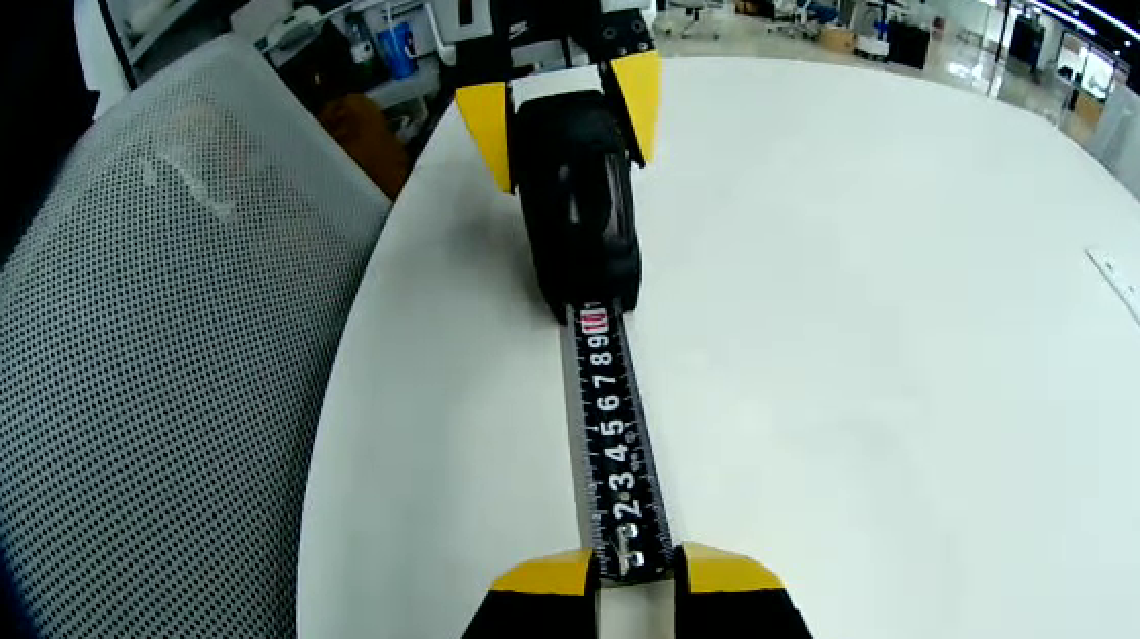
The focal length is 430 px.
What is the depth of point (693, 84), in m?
0.40
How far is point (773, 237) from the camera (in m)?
0.23
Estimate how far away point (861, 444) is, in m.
0.15
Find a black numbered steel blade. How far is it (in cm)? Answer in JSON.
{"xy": [630, 519], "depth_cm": 12.7}
